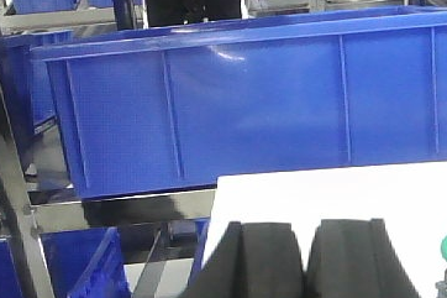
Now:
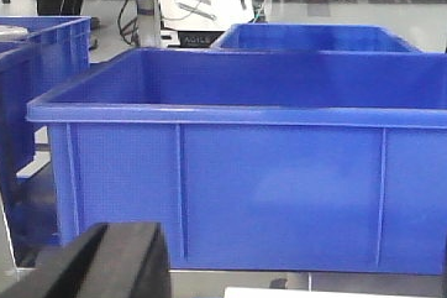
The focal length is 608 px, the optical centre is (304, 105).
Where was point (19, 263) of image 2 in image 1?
[32, 202]
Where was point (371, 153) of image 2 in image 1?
[331, 62]
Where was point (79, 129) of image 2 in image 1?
[77, 66]
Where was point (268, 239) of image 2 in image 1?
[252, 150]
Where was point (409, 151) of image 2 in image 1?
[364, 56]
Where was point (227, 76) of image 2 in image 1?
hidden
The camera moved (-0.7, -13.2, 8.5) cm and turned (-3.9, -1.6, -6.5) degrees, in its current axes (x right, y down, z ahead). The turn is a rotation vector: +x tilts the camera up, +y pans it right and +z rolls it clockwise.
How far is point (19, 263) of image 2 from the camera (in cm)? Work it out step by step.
Match in image 1: (32, 202)
Lens distortion: small
Without the rotation = (32, 202) rotated by (3.9, 1.6, 6.5) degrees = (47, 129)
Parallax in y = 129 - 263 = -134 px
Pixels from centre = 129 - 105 = 24 px
Depth = (focal length * move down - pixels from centre * move ahead) / parallax = (608 * (-13.2) - 24 * 8.5) / (-134) = (-8025.6 - 204) / (-134) = -8229.6 / (-134) = 61.4 cm
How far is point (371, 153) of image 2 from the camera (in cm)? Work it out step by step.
Match in image 1: (331, 62)
Lens distortion: small
Without the rotation = (331, 62) rotated by (3.9, 1.6, 6.5) degrees = (355, 24)
Parallax in y = 24 - 153 = -129 px
Pixels from centre = 24 - 105 = -81 px
Depth = (focal length * move down - pixels from centre * move ahead) / parallax = (608 * (-13.2) - (-81) * 8.5) / (-129) = (-8025.6 - (-688.5)) / (-129) = -7337.1 / (-129) = 56.9 cm
